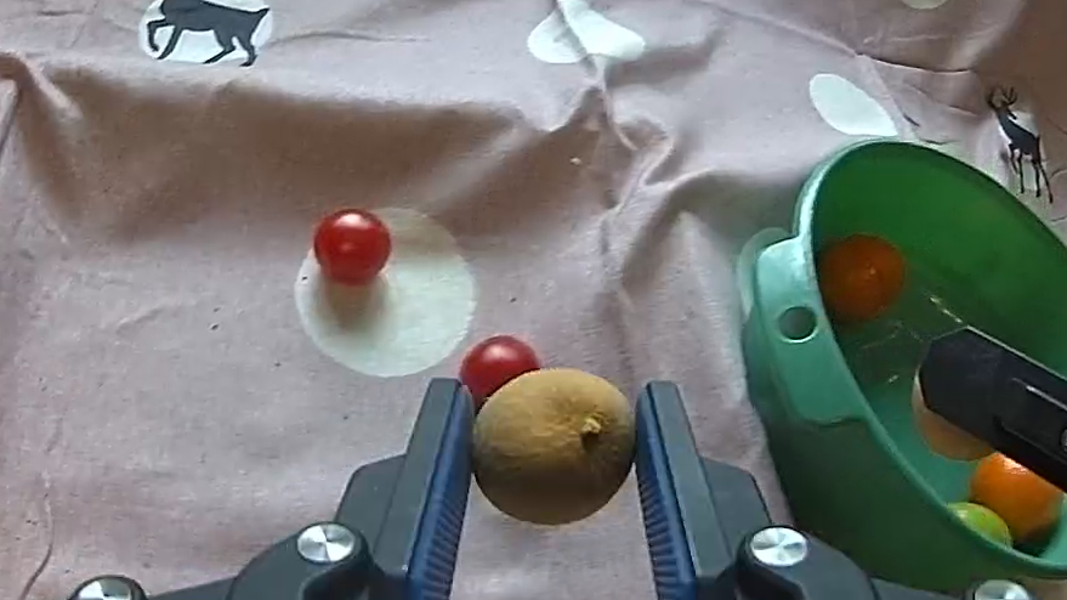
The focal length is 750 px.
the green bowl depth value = 8.3 in
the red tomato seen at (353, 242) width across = 1.1 in
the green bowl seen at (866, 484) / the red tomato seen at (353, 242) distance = 7.6 in
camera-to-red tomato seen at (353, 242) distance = 10.3 in
